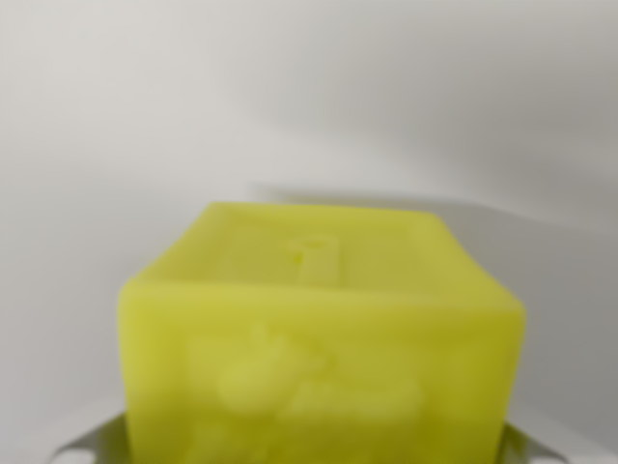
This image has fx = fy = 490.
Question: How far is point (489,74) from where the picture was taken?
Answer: 126 millimetres, roughly.

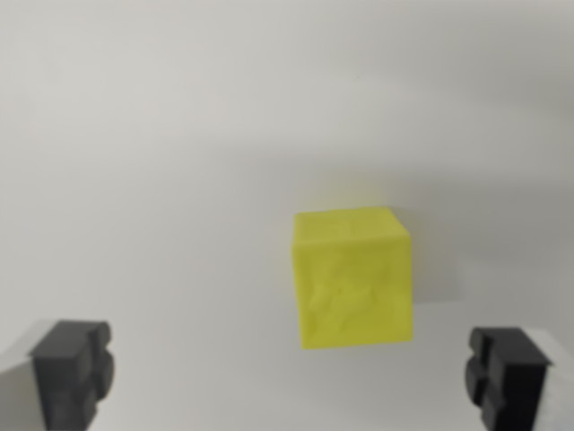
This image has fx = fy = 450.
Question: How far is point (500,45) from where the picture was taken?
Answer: 230 millimetres, roughly.

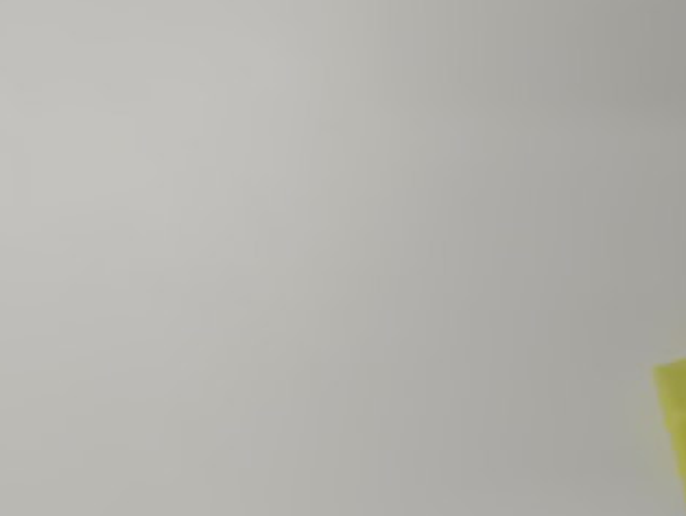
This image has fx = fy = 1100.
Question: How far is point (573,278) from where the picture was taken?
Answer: 384 millimetres, roughly.

